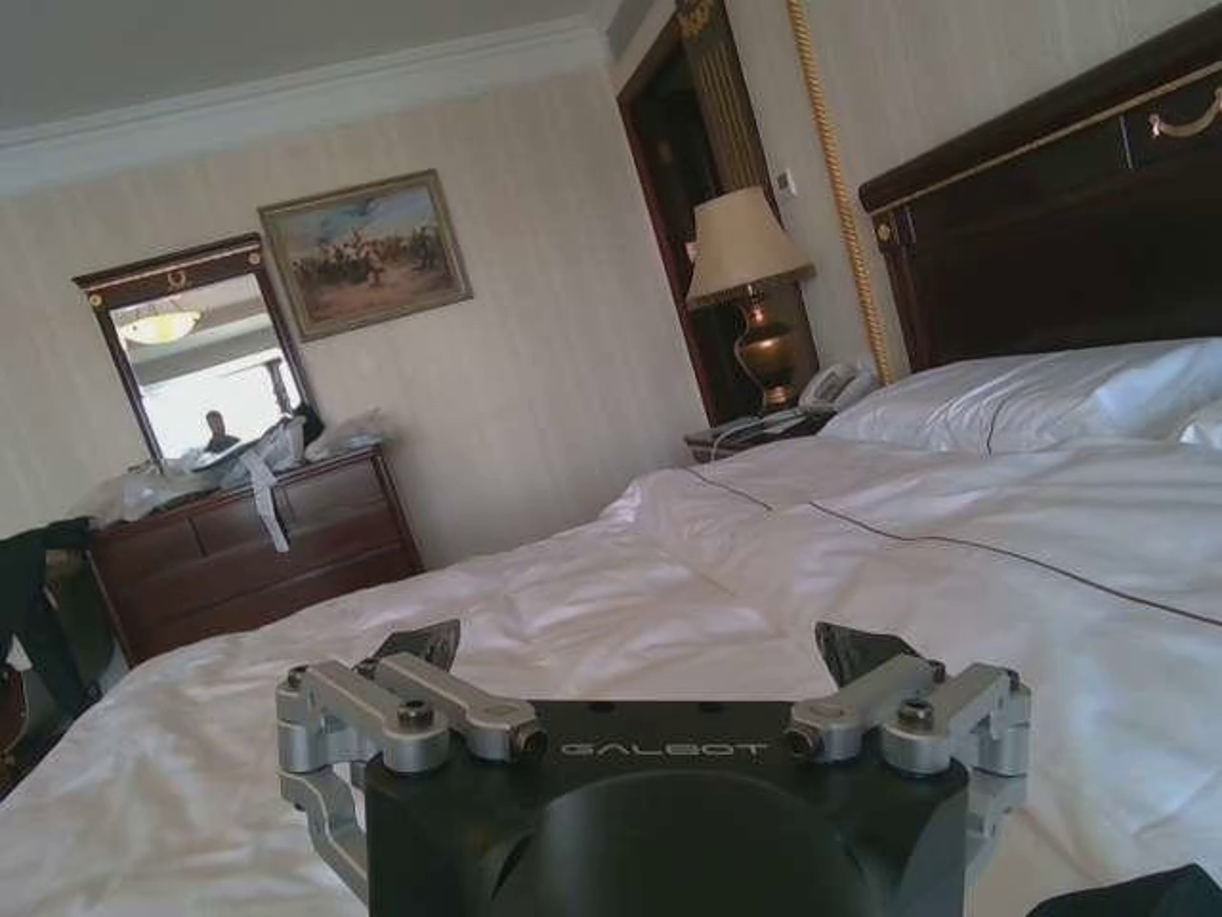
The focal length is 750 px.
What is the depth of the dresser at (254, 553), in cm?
281.6
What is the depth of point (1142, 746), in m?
0.449
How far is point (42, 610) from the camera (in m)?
2.491
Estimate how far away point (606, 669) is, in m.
0.870
